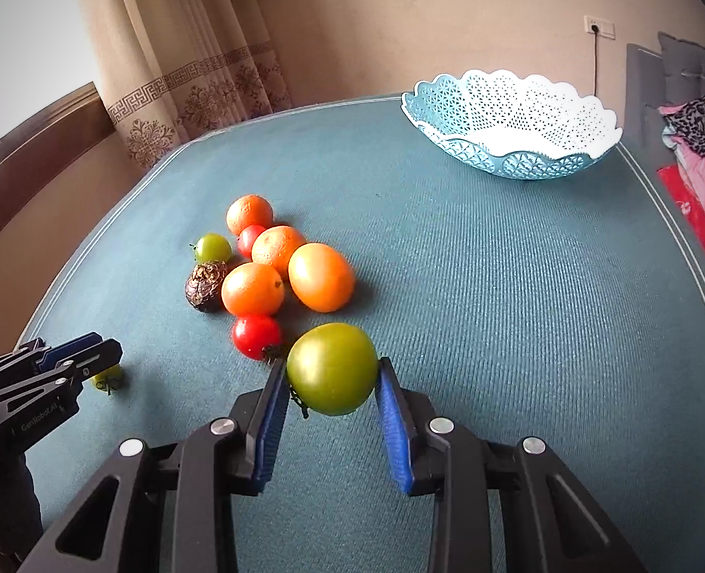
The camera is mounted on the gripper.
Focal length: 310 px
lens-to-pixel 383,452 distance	13.0 centimetres
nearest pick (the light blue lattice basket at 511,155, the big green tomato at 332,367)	the big green tomato
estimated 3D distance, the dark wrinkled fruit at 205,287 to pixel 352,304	10.4 centimetres
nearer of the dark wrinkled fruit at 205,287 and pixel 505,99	the dark wrinkled fruit at 205,287
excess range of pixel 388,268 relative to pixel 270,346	4.0 centimetres
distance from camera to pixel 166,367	18.5 centimetres
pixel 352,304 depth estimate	19.0 centimetres
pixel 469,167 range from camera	26.6 centimetres
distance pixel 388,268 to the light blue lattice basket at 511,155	11.7 centimetres
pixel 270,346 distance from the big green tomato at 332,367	7.4 centimetres
